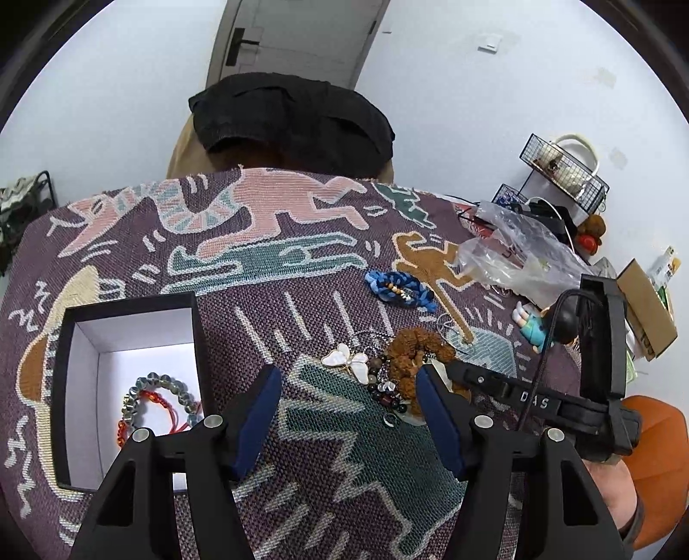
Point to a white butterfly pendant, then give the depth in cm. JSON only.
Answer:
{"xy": [351, 362], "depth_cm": 21.0}

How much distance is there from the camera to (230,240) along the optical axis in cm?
26.8

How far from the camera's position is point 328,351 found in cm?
21.8

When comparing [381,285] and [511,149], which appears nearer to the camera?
[381,285]

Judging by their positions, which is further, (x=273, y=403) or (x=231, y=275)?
(x=231, y=275)

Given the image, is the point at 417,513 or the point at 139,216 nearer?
the point at 417,513

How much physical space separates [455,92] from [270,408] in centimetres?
122.7

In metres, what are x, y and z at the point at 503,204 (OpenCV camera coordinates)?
(0.462, -0.281, 0.650)

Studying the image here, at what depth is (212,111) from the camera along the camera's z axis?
36.0cm

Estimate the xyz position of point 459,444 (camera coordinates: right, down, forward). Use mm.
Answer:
(31, 40, 61)

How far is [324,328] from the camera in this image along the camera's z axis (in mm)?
232

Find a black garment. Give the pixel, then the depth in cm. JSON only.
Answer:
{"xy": [293, 121], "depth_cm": 46.2}

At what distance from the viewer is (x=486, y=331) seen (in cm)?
29.7

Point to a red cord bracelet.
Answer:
(151, 409)

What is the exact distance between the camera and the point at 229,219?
29.1 centimetres

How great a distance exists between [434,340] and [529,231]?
0.34 metres

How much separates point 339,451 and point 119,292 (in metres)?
0.24

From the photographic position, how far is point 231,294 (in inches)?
8.81

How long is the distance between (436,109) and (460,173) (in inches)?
13.07

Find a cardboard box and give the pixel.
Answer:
[646, 310]

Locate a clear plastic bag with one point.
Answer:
(517,259)

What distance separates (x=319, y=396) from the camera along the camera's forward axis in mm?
190

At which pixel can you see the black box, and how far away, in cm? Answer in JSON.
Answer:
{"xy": [129, 306], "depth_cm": 12.9}
